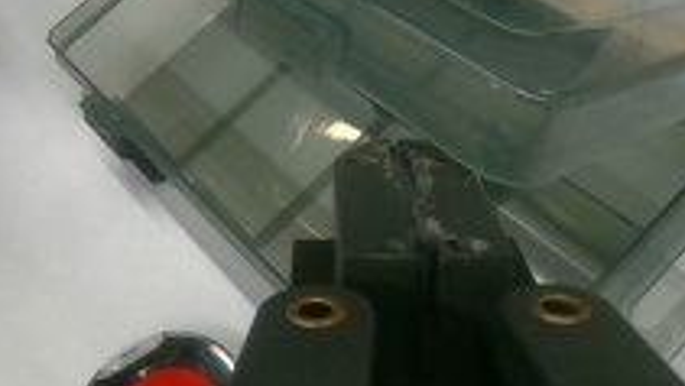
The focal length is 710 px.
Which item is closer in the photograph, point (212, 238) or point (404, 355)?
point (404, 355)

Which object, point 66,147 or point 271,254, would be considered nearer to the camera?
point 271,254

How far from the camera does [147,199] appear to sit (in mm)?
252

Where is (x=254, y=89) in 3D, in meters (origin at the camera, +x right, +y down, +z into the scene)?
(-0.032, -0.038, 0.261)

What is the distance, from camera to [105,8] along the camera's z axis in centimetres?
24.9

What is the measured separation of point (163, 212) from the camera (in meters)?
0.247

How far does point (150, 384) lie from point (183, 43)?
14.0 cm

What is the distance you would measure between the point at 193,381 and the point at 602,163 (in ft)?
0.443

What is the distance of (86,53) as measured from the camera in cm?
24.5

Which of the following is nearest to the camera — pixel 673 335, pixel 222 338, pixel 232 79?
pixel 673 335

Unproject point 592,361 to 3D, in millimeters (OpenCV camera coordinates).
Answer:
(24, 16, 67)

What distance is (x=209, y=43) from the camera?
28.0 centimetres

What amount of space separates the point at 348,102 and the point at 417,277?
168mm

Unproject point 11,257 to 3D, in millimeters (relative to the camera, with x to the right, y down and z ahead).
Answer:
(-122, 24, 259)

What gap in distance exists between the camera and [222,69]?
27.1cm

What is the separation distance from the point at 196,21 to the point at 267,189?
92 millimetres

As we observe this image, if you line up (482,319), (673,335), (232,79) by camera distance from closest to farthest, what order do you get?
(482,319), (673,335), (232,79)

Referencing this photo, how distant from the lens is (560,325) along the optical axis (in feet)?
0.238

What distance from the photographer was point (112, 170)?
26.4 cm

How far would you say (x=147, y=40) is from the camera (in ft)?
0.961

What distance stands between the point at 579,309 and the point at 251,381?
36 mm

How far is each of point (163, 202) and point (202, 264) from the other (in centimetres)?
3.1
